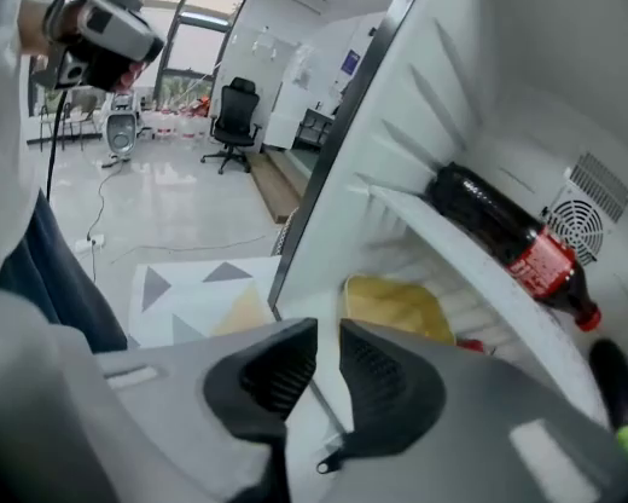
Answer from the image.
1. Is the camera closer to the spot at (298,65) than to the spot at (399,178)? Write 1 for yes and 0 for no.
0
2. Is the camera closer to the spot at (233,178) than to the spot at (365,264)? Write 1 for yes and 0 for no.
0
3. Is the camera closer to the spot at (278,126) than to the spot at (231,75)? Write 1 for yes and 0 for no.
0
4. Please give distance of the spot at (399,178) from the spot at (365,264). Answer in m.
roughly 0.13 metres
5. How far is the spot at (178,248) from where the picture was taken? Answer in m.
1.21 metres.
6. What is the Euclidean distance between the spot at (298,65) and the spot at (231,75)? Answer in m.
Estimated: 1.09 metres.
